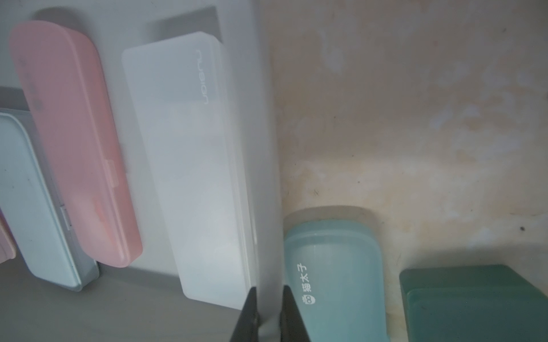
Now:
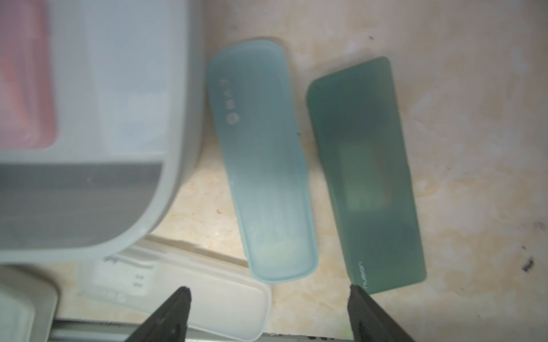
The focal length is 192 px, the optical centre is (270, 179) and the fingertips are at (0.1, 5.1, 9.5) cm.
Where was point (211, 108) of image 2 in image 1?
[288, 283]
